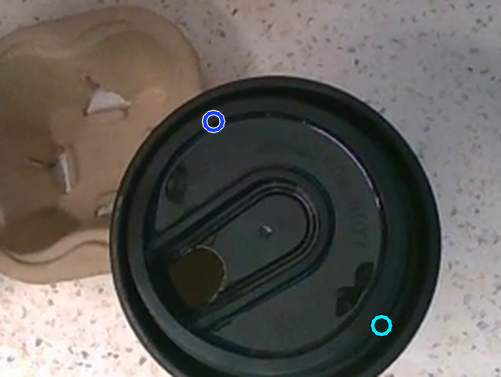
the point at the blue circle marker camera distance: 19.5 cm
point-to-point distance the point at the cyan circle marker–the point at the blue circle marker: 6.7 cm
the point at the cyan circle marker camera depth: 18.7 cm
